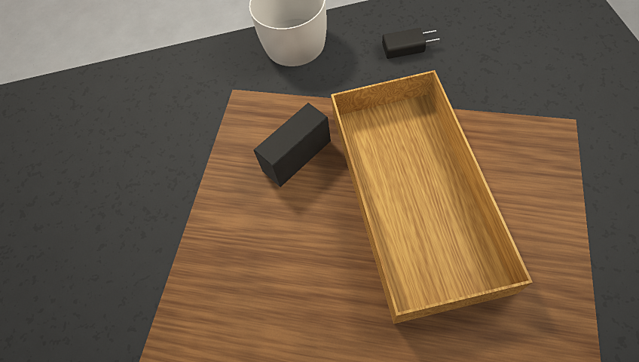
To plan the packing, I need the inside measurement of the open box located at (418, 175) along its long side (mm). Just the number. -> 209
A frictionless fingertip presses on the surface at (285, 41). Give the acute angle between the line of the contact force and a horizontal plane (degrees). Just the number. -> 2
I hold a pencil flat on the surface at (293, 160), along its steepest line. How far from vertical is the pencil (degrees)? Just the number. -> 0
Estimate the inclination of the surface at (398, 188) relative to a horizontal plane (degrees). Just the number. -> 0
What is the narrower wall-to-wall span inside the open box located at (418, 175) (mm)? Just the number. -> 99
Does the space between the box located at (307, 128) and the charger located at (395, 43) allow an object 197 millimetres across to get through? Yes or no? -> no
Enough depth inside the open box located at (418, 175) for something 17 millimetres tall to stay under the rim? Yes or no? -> yes
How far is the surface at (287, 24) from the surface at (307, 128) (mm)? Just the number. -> 183
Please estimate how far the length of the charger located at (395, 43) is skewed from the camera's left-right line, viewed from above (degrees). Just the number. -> 9
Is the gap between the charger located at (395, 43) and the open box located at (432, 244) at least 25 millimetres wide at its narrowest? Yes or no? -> yes
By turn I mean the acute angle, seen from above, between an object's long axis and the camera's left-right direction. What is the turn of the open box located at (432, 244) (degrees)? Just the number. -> 78
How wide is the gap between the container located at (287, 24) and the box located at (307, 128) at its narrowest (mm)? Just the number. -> 82
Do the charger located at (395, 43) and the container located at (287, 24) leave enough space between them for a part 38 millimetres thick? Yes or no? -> yes
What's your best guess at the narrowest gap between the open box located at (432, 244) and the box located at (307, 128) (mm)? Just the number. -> 9
